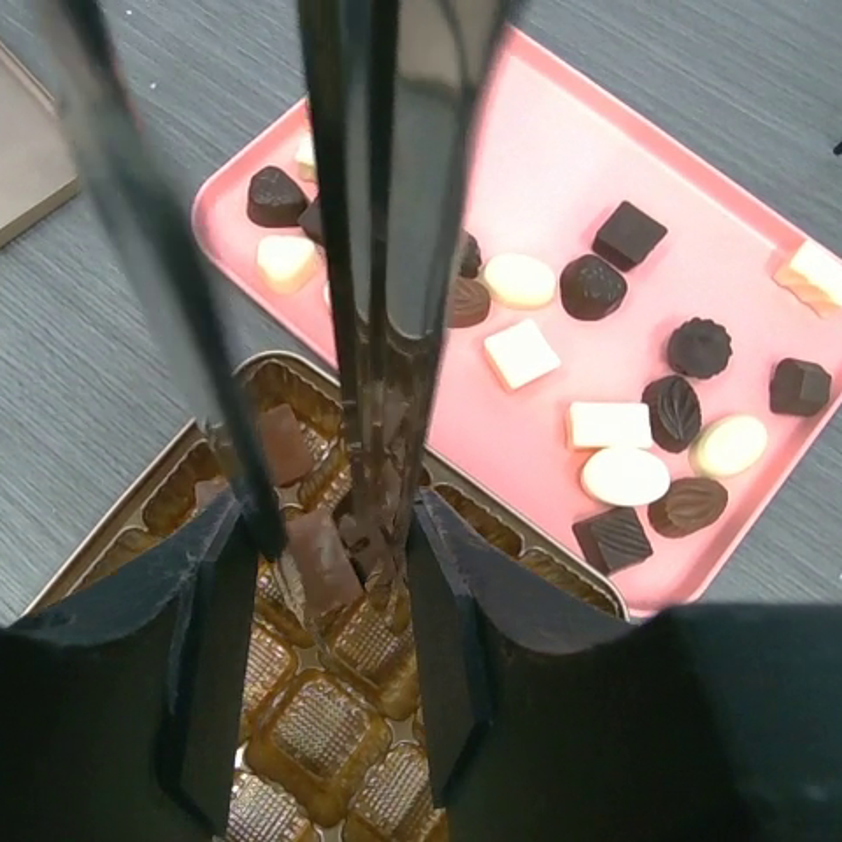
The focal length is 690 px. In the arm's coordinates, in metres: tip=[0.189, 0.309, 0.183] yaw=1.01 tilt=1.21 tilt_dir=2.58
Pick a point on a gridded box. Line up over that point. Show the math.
Gridded box: at (320, 741)
Spot straight below the gripper: (339, 582)
Offset right in the picture ≈ -0.007 m
Offset up in the picture ≈ -0.064 m
Picture right, in the arm's axes = (cos(yaw), sin(yaw)) = (cos(1.01), sin(1.01)) = (0.532, 0.847)
Picture up, in the arm's axes = (-sin(yaw), cos(yaw)) = (-0.847, 0.532)
Move = offset right · picture right + offset up · picture up = -0.007 · (0.532, 0.847) + (-0.064) · (-0.847, 0.532) = (0.050, -0.040) m
Goal = tip + move = (0.189, 0.309) + (0.050, -0.040) = (0.239, 0.269) m
Distance to move = √(0.050² + (-0.040)²) = 0.064 m
Lined up to begin with (within 0.02 m)? 0.064 ≥ 0.02, so no
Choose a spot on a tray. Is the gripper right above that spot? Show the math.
Tray: at (562, 153)
Spot straight below the gripper: (339, 582)
Offset right in the picture ≈ 0.119 m
Offset up in the picture ≈ 0.228 m
Picture right, in the arm's axes = (cos(yaw), sin(yaw)) = (cos(1.01), sin(1.01)) = (0.532, 0.847)
Picture up, in the arm's axes = (-sin(yaw), cos(yaw)) = (-0.847, 0.532)
Move = offset right · picture right + offset up · picture up = 0.119 · (0.532, 0.847) + 0.228 · (-0.847, 0.532) = (-0.130, 0.222) m
Goal = tip + move = (0.189, 0.309) + (-0.130, 0.222) = (0.059, 0.531) m
Distance to move = √((-0.130)² + 0.222²) = 0.257 m
Lined up (within 0.02 m)? 0.257 ≥ 0.02, so no
